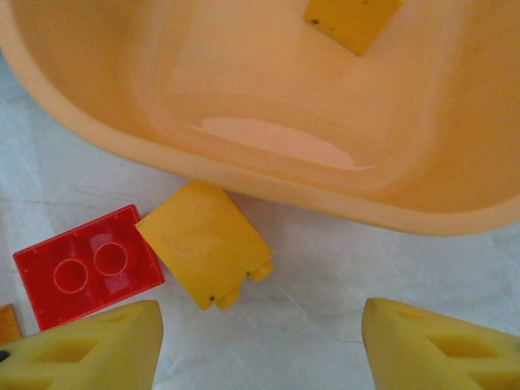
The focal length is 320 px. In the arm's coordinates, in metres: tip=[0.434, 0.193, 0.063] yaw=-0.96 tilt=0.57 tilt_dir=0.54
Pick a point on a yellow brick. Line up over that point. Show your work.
Yellow brick: pixel (205, 244)
Where the gripper would land: (255, 288)
Gap right in the picture ≈ -0.019 m
Gap up in the picture ≈ 0.020 m
Picture right, in the arm's axes = (cos(yaw), sin(yaw)) = (cos(-0.96), sin(-0.96)) = (0.574, -0.819)
Picture up, in the arm's axes = (-sin(yaw), cos(yaw)) = (0.819, 0.574)
Move = gap right × picture right + gap up × picture up = -0.019 × (0.574, -0.819) + 0.020 × (0.819, 0.574) = (0.005, 0.027) m
Target = tip + move = (0.434, 0.193) + (0.005, 0.027) = (0.439, 0.220) m
Distance to move = √(0.005² + 0.027²) = 0.027 m
Already lined up (within 0.02 m)? 0.027 ≥ 0.02, so no
